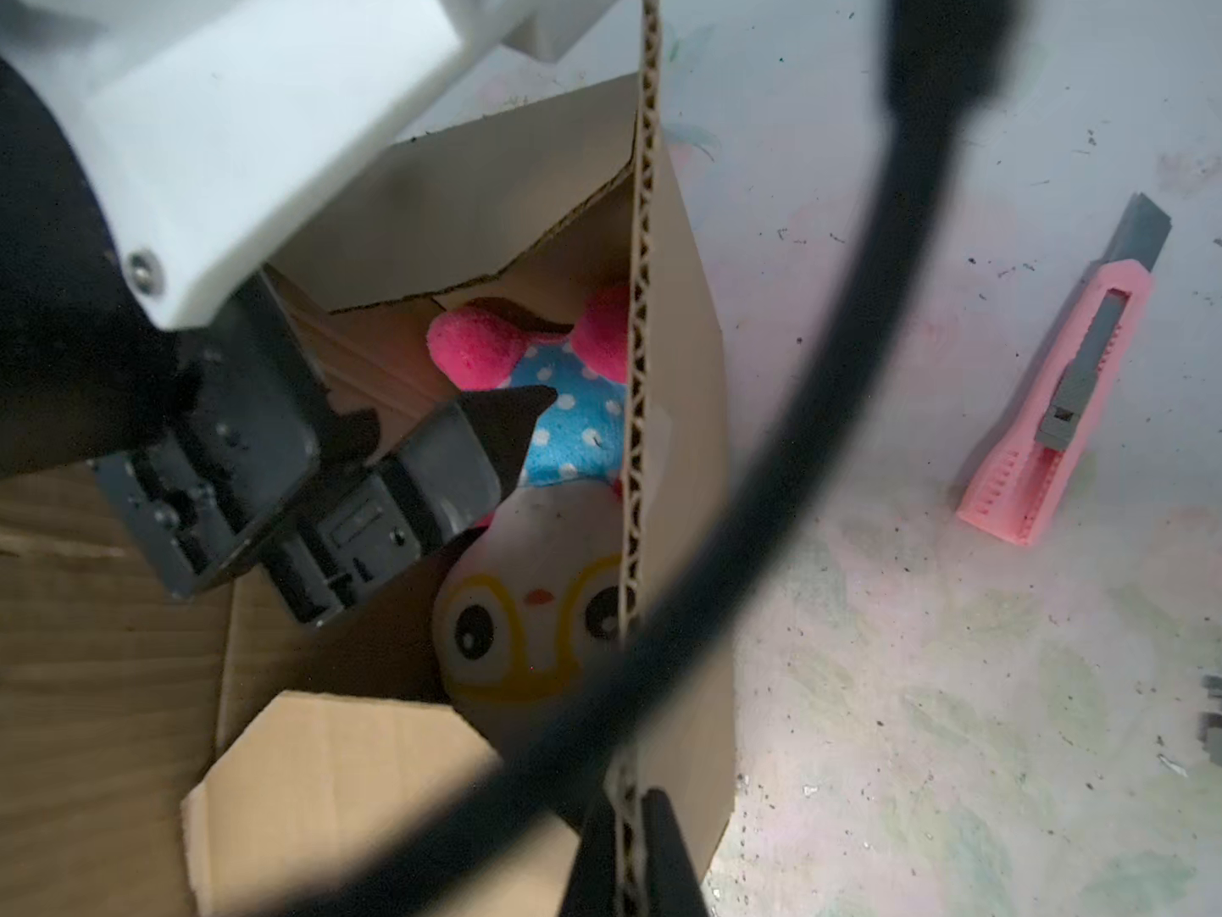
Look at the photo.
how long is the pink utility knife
Around 17.8 cm
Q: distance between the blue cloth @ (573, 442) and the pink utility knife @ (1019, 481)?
Around 21.0 cm
